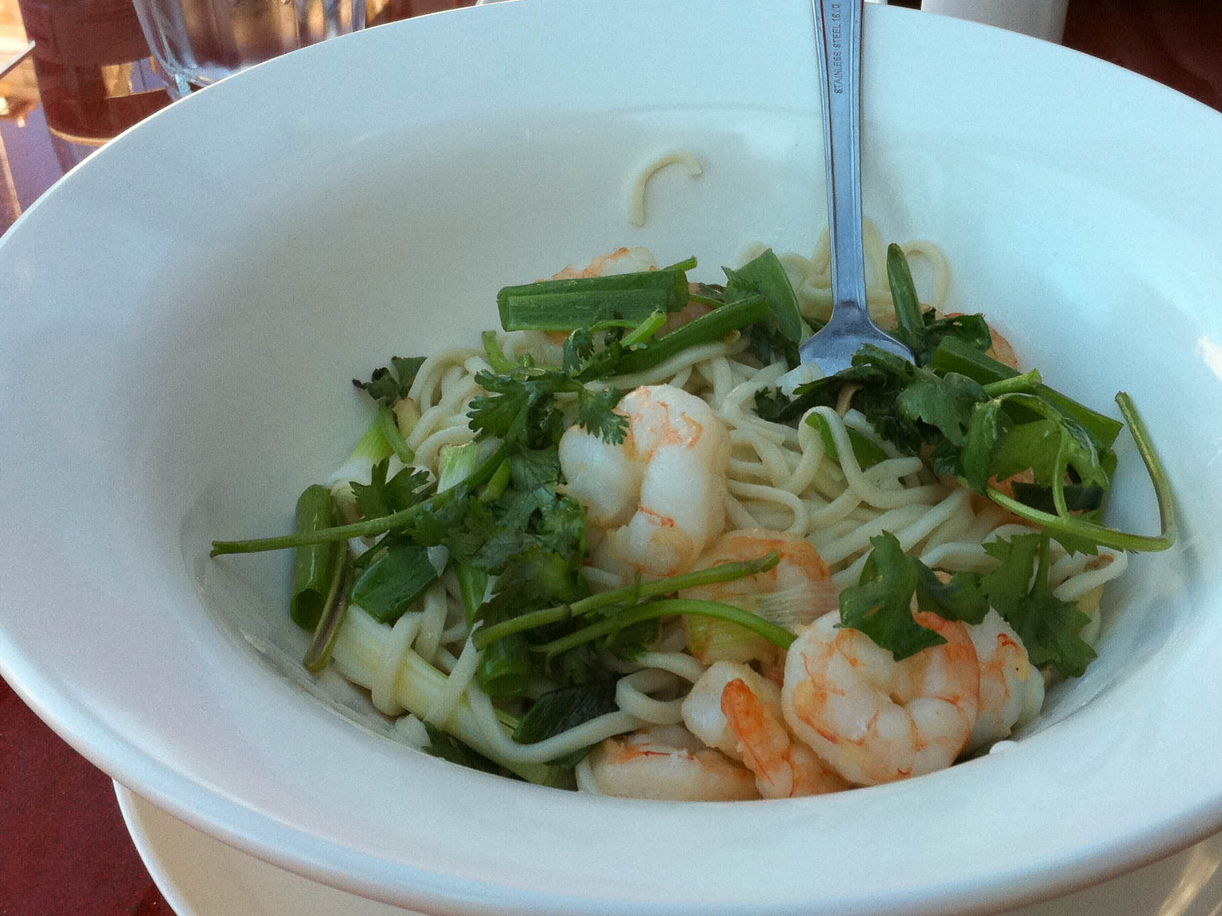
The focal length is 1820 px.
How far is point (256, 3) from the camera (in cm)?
54.1
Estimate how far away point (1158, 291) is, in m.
0.41
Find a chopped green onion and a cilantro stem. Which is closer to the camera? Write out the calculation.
Chopped green onion: at (591, 299), depth: about 43.4 cm
Cilantro stem: at (625, 598), depth: about 36.5 cm
Compare the depths: 36.5 < 43.4
Answer: cilantro stem
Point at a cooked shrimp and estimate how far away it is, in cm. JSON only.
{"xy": [881, 700], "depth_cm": 33.6}
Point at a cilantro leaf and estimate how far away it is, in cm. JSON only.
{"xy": [1036, 605], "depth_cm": 37.0}
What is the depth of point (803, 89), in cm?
46.3
